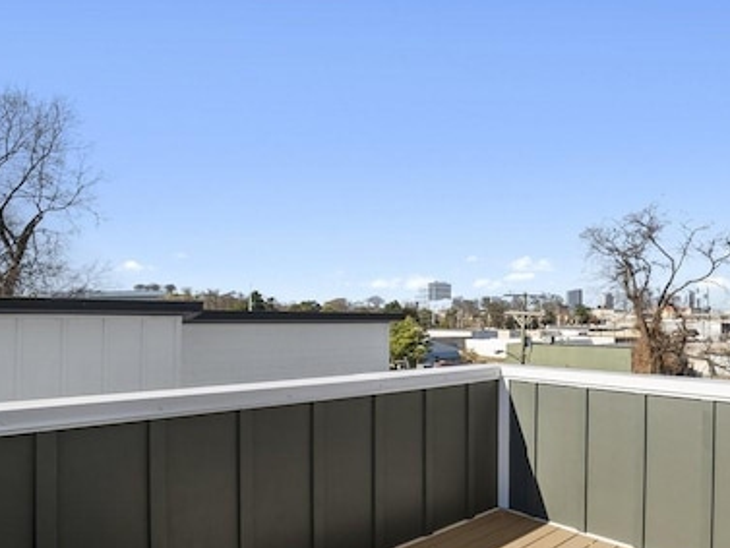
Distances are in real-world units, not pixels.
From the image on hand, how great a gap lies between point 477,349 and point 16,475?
1051 inches

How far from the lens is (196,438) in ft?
7.70

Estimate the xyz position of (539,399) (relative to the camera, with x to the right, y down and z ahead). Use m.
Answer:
(1.07, 0.78, 3.27)

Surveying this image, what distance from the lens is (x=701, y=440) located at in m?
2.51

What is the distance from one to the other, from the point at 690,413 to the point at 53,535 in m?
2.74

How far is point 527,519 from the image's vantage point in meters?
3.25

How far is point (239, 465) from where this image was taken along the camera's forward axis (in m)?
2.44

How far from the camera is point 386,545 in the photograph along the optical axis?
114 inches

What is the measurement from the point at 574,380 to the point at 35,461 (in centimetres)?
253

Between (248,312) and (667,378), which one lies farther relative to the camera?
(248,312)

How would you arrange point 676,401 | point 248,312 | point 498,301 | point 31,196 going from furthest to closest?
1. point 498,301
2. point 31,196
3. point 248,312
4. point 676,401

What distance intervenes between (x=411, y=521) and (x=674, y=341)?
788 inches

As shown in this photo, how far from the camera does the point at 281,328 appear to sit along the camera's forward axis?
6370 millimetres

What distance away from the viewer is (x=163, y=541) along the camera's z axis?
7.28ft

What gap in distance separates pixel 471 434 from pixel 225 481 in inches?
61.7

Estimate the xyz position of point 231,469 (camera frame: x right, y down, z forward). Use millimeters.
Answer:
(-554, 841, 2416)

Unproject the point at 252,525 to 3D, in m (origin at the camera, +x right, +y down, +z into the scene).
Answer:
(-0.48, 1.11, 2.46)

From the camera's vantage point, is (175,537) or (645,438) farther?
(645,438)

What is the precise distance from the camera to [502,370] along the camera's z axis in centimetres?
345

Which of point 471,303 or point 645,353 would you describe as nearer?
point 645,353

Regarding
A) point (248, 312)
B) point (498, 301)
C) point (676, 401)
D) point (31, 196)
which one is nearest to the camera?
point (676, 401)

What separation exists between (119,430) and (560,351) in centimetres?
1621

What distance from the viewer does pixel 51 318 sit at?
3843mm
